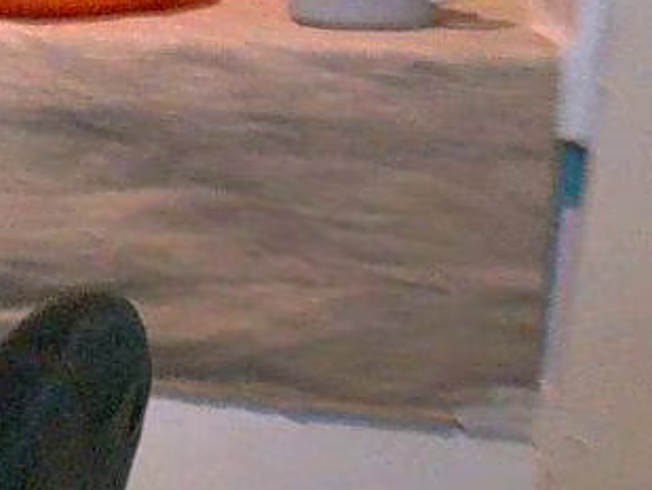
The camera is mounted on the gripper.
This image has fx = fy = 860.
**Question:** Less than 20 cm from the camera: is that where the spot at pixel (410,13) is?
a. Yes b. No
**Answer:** b

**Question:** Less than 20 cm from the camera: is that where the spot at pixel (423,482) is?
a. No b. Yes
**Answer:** a

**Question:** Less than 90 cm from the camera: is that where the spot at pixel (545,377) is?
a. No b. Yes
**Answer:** b

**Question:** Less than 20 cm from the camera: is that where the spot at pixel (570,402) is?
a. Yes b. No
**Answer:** b

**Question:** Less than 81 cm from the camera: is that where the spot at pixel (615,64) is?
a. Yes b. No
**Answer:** a

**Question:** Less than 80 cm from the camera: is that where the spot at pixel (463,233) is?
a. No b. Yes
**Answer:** b

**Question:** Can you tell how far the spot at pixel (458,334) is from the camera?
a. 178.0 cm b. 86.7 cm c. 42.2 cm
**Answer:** c

